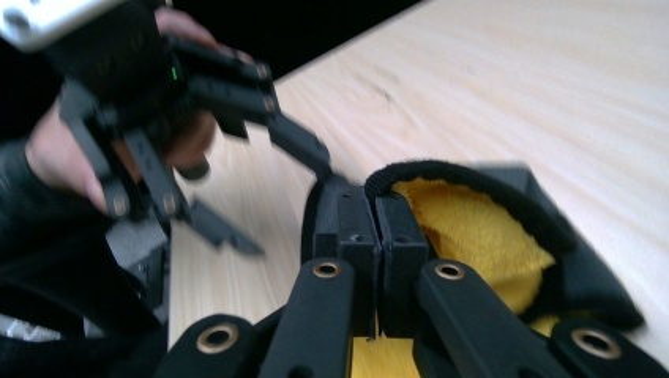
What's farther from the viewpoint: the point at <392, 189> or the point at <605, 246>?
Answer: The point at <605, 246>
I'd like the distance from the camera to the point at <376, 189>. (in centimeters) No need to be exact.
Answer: About 11 cm
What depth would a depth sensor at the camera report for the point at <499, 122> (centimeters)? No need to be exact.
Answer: About 28 cm
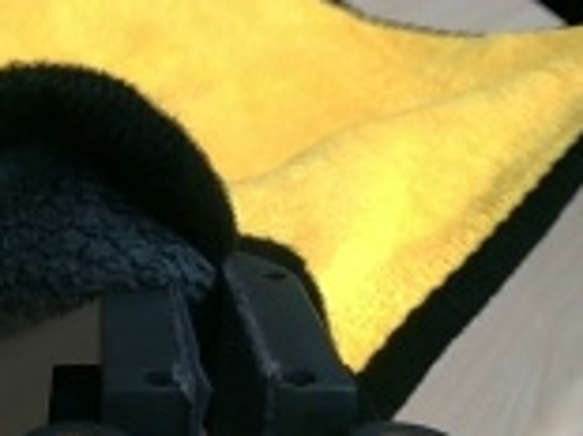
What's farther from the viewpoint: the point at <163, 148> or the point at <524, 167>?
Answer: The point at <524, 167>
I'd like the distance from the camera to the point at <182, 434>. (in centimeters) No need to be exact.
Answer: About 8 cm
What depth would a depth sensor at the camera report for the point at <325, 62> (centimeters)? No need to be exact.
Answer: About 39 cm
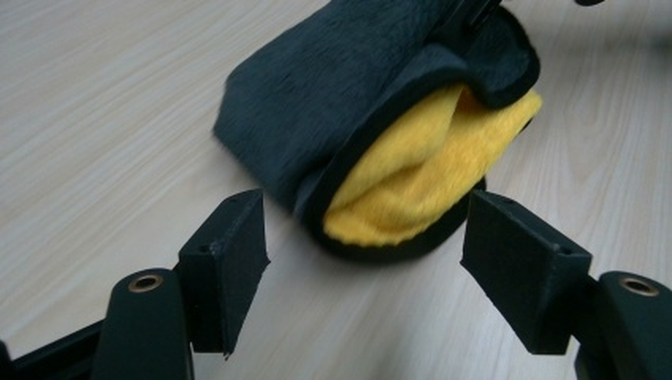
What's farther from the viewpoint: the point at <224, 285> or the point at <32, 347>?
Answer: The point at <32, 347>
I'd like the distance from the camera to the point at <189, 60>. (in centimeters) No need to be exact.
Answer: About 26 cm
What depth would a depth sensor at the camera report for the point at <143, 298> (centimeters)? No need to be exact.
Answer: About 6 cm
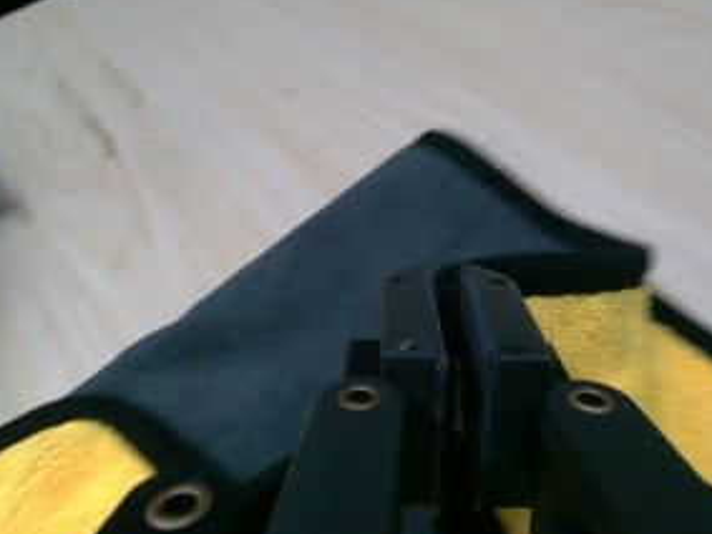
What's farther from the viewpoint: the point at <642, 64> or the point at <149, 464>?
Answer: The point at <642, 64>
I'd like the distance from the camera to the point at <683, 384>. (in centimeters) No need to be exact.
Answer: About 14 cm
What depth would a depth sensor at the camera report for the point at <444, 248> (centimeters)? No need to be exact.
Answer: About 18 cm
